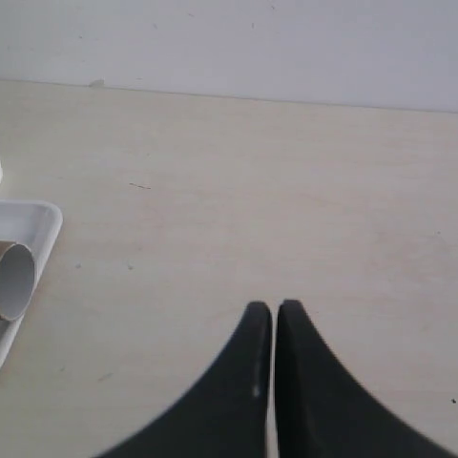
Question: Please estimate how far the cardboard tube seen at <6, 269> lies ahead of the gripper tips along its pointing axis. Answer in m.
Answer: around 0.178 metres

Question: What lateral offset separates the cardboard tube seen at <6, 269> from the gripper's fingertips in m?
Answer: 0.176 metres left

